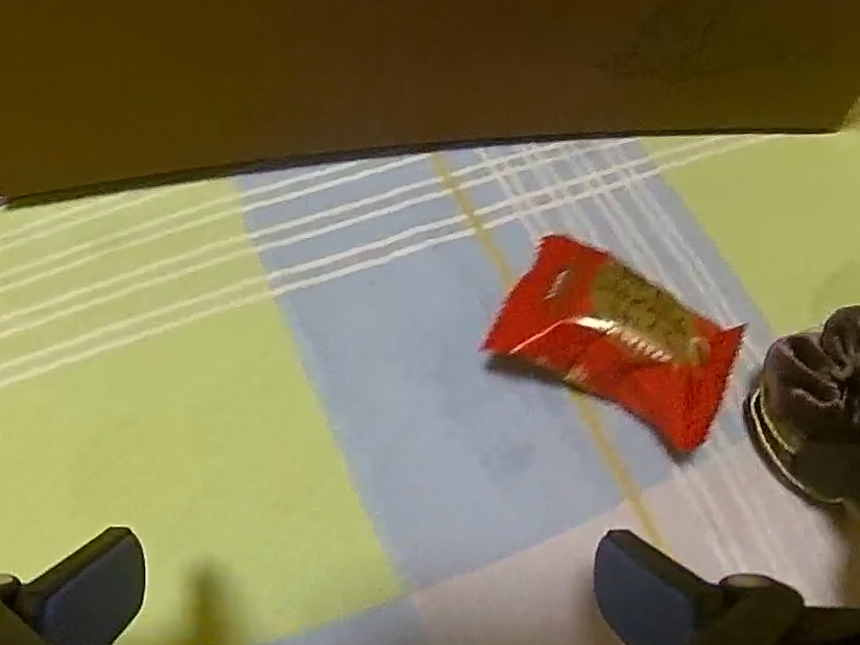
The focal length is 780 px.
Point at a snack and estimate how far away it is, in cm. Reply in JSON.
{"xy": [616, 336], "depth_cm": 20.4}
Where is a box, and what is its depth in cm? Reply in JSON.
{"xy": [386, 0], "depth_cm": 20.2}
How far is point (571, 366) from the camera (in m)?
0.214
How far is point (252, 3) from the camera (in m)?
0.196
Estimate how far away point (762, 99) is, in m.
0.259
